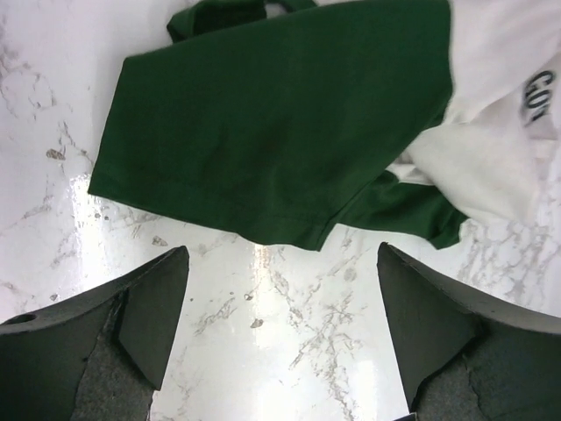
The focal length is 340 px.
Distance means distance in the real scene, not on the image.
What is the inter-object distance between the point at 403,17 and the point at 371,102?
5.7 cm

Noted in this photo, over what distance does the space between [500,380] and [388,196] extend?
0.237 meters

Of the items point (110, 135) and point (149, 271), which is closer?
point (149, 271)

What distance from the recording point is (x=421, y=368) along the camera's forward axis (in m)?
0.103

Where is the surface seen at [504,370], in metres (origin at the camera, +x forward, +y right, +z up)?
(0.063, 0.041, -0.030)

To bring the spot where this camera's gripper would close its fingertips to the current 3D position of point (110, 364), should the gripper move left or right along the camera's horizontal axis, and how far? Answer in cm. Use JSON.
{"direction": "left", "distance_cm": 4.1}

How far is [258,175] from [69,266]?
140 mm

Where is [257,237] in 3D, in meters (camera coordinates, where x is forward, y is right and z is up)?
(0.264, -0.022, -0.019)

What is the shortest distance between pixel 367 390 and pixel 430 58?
0.301m

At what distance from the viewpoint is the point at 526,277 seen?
403mm

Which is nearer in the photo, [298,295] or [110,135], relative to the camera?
[110,135]

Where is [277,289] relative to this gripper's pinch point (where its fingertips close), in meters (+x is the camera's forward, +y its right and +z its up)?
(0.137, -0.005, -0.046)

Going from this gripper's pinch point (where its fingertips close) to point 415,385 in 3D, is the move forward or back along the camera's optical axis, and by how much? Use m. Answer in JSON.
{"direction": "back", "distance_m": 0.042}

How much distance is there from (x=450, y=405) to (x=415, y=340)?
2.4 centimetres

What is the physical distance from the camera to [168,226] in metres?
0.248

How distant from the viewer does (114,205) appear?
0.763 ft

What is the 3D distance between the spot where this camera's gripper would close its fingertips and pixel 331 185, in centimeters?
11.6

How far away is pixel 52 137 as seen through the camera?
8.43 inches

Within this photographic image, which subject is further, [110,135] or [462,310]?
[110,135]

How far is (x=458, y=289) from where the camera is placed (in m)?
0.095

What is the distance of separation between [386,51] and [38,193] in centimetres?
24.3

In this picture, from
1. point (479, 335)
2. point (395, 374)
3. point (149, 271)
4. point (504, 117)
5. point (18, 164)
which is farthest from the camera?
point (395, 374)

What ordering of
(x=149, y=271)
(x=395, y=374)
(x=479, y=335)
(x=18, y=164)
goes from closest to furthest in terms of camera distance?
(x=479, y=335)
(x=149, y=271)
(x=18, y=164)
(x=395, y=374)

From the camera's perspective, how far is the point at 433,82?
0.237 m

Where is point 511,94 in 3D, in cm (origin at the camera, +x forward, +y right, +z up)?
(26.4, 17.6, 9.2)

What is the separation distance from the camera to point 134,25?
22.3cm

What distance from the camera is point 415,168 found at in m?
0.288
